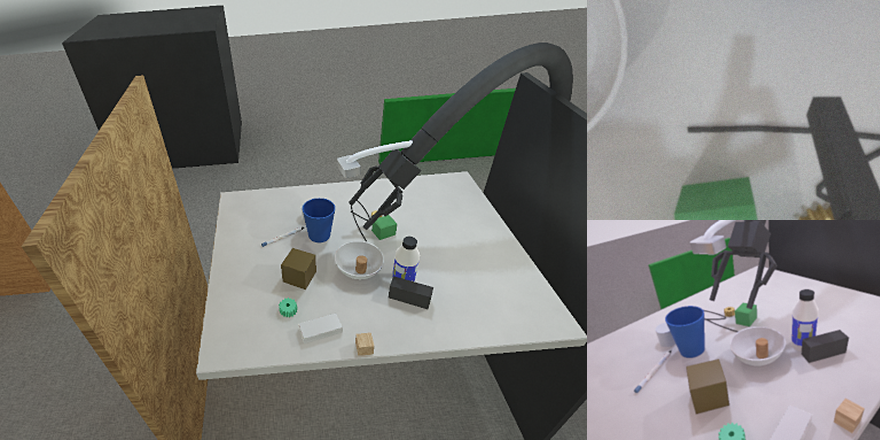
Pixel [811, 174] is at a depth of 232 millimetres.
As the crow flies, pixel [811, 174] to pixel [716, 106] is 72 millimetres.
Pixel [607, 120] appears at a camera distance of 222 millimetres.
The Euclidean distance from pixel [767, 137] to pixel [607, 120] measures 100 millimetres.
